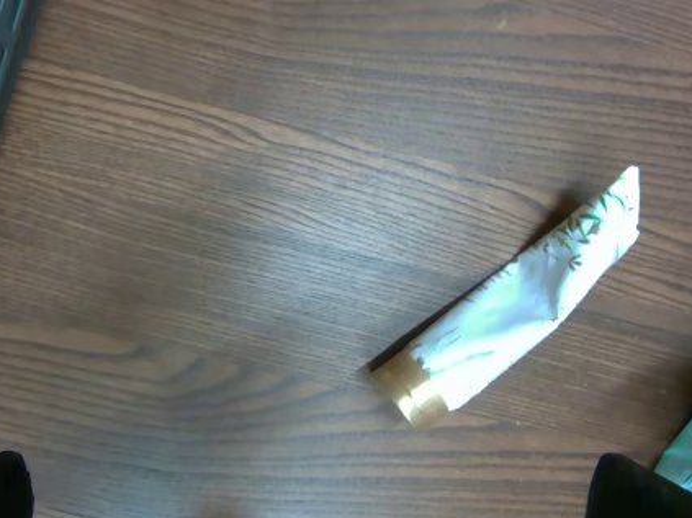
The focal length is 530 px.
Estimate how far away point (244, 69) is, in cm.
34.6
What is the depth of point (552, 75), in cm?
36.6
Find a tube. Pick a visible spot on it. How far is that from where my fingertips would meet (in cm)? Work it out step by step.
Where the fingertips would meet: at (296, 483), depth ≈ 9.5 cm
Tube: at (504, 317), depth ≈ 33.7 cm
Forward = object depth - fingertip depth = 33.7 - 9.5 = 24.2 cm
Right of the fingertips ≈ 13.0 cm
Down from the fingertips ≈ -2.0 cm
Distance = √(forward² + right² + down²) = √(24.2² + 13.0² + (-2.0)²) = 27.5 cm
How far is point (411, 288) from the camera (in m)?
0.363
